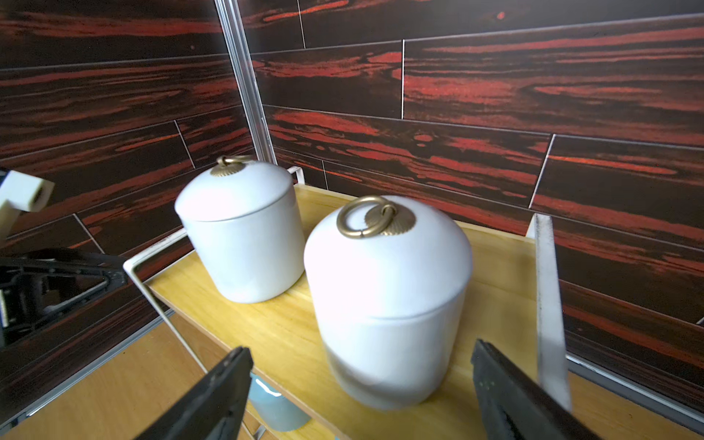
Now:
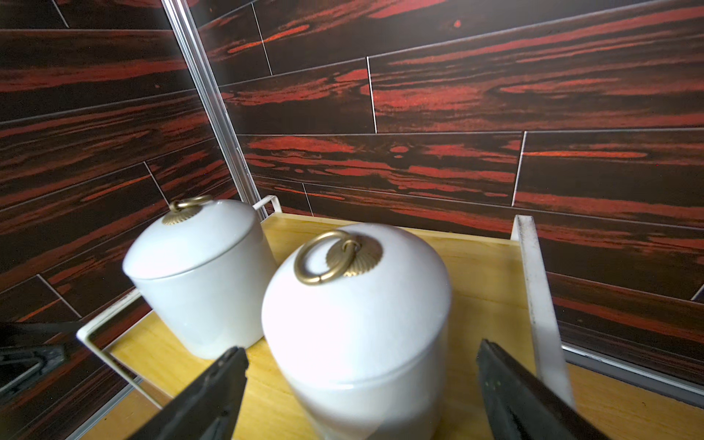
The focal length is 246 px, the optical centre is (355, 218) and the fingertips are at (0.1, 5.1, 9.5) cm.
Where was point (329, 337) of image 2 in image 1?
[365, 283]
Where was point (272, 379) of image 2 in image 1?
[293, 326]
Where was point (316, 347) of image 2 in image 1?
[353, 290]
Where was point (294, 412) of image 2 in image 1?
[312, 355]
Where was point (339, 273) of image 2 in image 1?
[377, 231]
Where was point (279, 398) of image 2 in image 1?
[298, 342]
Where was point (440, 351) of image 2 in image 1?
[455, 314]
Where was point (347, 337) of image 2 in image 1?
[380, 284]
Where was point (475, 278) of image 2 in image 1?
[487, 266]
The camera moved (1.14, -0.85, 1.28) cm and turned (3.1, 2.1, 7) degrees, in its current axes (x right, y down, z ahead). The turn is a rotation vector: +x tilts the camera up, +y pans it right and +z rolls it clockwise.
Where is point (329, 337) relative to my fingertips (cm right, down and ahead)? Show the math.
In image 1: (365, 283)
Lens distortion: small, but non-square pixels can throw off triangulation
Depth ≈ 7.8 cm
Right of the camera ≈ -0.8 cm
Down from the camera ≈ 3.5 cm
Offset = (right, down, depth) - fingertips = (-0.8, 3.5, 7.8) - (0.1, 5.1, 9.5) = (-0.9, -1.6, -1.7) cm
Between the fingers? no
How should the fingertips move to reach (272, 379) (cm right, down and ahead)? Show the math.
In image 1: (293, 326)
Lens distortion: small, but non-square pixels can throw off triangulation
Depth ≈ 15.5 cm
Right of the camera ≈ -5.3 cm
Down from the camera ≈ 9.5 cm
Offset = (right, down, depth) - fingertips = (-5.3, 9.5, 15.5) - (0.1, 5.1, 9.5) = (-5.4, 4.4, 6.0) cm
Between the fingers? no
